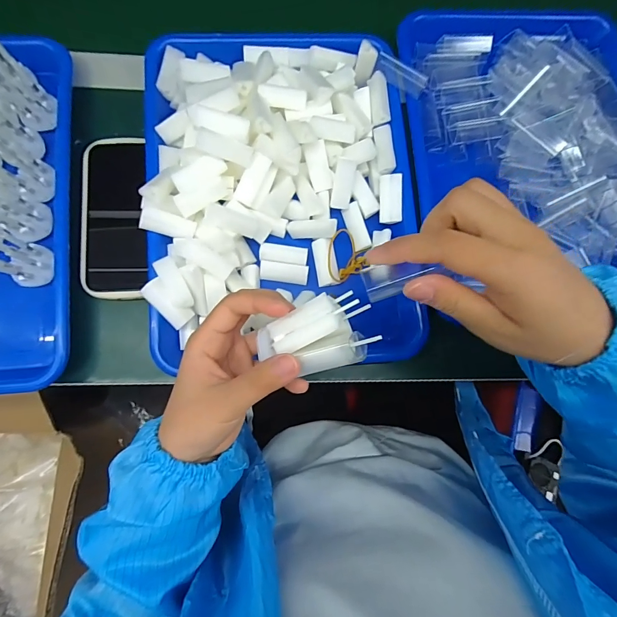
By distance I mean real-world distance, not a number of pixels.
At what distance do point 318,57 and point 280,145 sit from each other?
114mm

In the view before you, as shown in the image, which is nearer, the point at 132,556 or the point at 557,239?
the point at 132,556

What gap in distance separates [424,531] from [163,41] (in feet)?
1.58

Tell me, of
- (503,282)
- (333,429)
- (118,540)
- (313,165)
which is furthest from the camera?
(333,429)

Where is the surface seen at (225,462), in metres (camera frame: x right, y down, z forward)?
(-0.060, 0.112, 0.265)

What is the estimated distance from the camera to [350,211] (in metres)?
0.36

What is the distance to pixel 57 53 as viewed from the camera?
34.6 cm

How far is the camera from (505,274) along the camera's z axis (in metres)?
0.19

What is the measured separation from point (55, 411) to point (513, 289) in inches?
27.00

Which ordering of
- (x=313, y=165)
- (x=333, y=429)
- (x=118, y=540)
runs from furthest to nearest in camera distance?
(x=333, y=429)
(x=313, y=165)
(x=118, y=540)

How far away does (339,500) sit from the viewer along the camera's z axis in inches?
12.49

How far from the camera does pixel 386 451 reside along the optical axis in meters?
0.42

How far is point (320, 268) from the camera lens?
1.169 feet

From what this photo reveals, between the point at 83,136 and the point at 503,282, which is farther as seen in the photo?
the point at 83,136

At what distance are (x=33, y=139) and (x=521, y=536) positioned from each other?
0.51 meters

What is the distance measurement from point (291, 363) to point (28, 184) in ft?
1.01

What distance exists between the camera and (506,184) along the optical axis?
1.230 feet

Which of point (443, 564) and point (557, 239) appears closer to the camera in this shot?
point (443, 564)

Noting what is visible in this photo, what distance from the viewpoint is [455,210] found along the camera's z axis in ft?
0.63

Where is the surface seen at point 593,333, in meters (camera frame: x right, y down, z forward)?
(0.156, 0.013, 0.199)

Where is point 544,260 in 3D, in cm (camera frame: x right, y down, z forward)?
(12.2, -2.5, 18.8)

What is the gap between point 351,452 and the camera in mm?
399

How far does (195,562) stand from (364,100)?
1.405 ft
